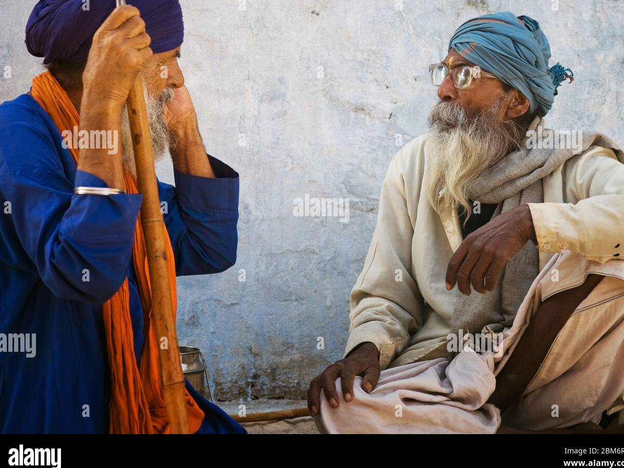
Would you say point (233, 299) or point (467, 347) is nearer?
point (467, 347)

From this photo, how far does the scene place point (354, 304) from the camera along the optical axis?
12.7 feet

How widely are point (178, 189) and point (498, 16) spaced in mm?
1917

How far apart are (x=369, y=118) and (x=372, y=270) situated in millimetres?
1468

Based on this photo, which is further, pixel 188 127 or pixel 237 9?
pixel 237 9

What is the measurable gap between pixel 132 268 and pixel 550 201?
1.91 meters

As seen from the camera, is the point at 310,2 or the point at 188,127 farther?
the point at 310,2

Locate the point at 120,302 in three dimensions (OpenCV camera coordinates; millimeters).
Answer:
(-617, 220, 2576)

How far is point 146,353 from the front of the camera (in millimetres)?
2710

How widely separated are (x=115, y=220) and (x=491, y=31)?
7.72 feet

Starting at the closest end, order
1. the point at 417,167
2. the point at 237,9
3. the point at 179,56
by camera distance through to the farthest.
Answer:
the point at 179,56 → the point at 417,167 → the point at 237,9

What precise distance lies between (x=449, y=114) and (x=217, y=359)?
2111 millimetres

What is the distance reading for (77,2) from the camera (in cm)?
263

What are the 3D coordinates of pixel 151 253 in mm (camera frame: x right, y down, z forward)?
(-504, 60, 2524)

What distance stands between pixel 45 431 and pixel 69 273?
0.54 meters

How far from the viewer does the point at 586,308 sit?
3256 mm

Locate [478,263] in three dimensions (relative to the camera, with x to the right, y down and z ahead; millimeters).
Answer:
(653, 117, 3120)

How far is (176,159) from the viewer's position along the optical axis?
3.08m

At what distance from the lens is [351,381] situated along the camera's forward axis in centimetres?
319

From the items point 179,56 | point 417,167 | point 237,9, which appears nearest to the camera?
point 179,56

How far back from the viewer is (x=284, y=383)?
497cm

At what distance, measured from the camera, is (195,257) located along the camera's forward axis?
3.14 metres

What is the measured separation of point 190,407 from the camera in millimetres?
2807
